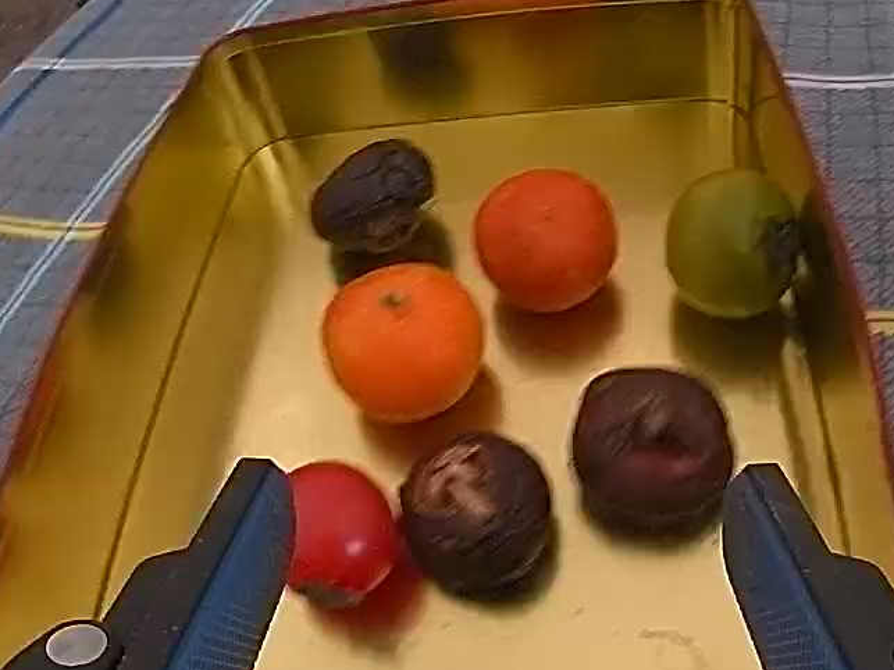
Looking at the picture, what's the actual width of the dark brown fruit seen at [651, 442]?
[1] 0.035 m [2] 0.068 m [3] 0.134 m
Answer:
1
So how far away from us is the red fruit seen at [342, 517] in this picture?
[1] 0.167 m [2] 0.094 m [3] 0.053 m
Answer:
1
